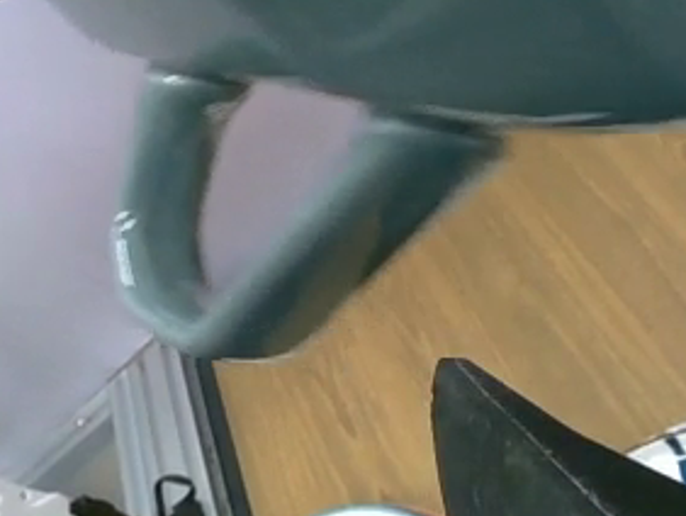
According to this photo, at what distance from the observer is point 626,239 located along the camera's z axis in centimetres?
61.5

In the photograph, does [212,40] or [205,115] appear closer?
[212,40]

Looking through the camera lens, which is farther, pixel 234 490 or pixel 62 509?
pixel 234 490

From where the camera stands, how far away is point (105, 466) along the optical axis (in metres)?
0.846

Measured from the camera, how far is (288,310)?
0.115m

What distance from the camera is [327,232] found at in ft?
0.342

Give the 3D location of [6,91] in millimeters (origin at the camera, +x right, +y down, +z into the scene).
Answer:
(-254, -126, 698)

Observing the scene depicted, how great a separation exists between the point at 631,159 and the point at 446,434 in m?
0.539

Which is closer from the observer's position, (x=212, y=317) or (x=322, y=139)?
(x=212, y=317)

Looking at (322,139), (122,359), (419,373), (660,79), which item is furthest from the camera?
(122,359)

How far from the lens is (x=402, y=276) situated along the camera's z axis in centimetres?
72.6

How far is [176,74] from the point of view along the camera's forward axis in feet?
0.414

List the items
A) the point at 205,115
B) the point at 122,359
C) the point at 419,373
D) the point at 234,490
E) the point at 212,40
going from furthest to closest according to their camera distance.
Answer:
the point at 122,359 → the point at 234,490 → the point at 419,373 → the point at 205,115 → the point at 212,40

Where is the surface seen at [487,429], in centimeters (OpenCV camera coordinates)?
(1.7, 2.1, 11.9)

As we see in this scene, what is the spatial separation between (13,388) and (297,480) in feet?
1.144

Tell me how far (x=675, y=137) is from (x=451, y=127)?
580 millimetres

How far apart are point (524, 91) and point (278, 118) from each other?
71.0 cm

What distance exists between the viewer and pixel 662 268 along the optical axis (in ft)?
1.929

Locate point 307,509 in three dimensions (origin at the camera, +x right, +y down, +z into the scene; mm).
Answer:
(-26, 176, 668)

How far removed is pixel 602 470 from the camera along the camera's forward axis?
0.327ft

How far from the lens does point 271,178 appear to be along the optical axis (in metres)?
0.812

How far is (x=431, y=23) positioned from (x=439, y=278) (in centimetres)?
62.6

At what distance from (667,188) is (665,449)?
0.646ft
